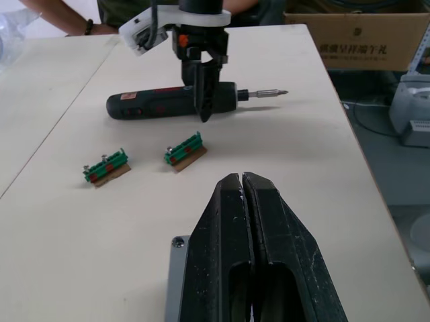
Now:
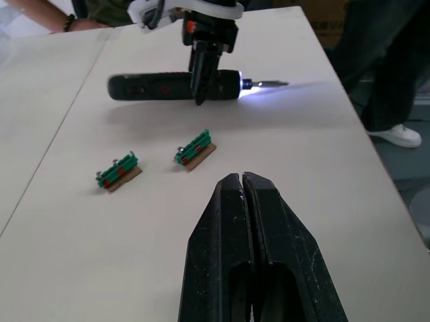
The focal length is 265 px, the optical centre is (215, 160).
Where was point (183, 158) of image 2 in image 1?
[171, 158]
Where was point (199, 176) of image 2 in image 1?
[187, 177]
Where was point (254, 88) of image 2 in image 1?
[251, 99]
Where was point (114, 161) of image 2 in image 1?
[103, 156]
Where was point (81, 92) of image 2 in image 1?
[83, 91]
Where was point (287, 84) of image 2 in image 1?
[286, 93]
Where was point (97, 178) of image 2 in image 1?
[85, 172]
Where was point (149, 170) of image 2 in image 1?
[138, 168]
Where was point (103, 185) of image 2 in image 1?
[90, 179]
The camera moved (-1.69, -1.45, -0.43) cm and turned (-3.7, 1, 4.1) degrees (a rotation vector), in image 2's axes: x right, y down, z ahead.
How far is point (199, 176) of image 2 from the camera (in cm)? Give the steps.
Same point in image 1: (187, 177)
Lens distortion: small
Corrected for the turn = (187, 177) rotated by (3.7, -1, -4.1) degrees = (183, 162)
Disparity in x = 183 - 199 = -16 px
Pixels from centre = 183 - 215 = -32 px
Depth = (focal length × move right - pixels from centre × move ahead) / disparity = (265 × (-1.69) - (-32) × (-0.43)) / (-16) = (-447.85 - 13.76) / (-16) = -461.61 / (-16) = 28.9 cm
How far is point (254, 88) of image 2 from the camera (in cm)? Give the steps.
Same point in image 1: (251, 99)
Lens distortion: small
Corrected for the turn = (251, 99) rotated by (3.7, -1, -4.1) degrees = (242, 79)
Disparity in x = 242 - 254 = -12 px
Pixels from centre = 242 - 215 = 27 px
Depth = (focal length × move right - pixels from centre × move ahead) / disparity = (265 × (-1.69) - 27 × (-0.43)) / (-12) = (-447.85 - (-11.61)) / (-12) = -436.24 / (-12) = 36.4 cm
